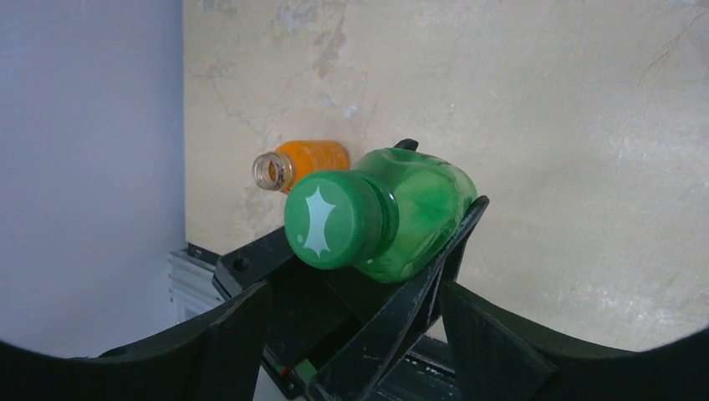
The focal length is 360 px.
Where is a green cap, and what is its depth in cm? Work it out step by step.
Pixel: (333, 206)
Opposite edges: (284, 222), (383, 217)
Size in pixels = √((383 - 284)² + (222 - 217)²) = 99 px
Real size ≈ 3.0 cm
Depth = focal length · real size / size in pixels = 360 · 3.0 / 99 = 10.9 cm
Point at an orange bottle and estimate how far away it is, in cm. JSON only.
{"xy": [301, 158], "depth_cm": 37.7}
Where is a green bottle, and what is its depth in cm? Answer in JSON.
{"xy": [375, 215], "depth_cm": 10.6}
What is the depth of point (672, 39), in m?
0.280
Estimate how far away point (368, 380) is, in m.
0.155
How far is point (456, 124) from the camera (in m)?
0.375
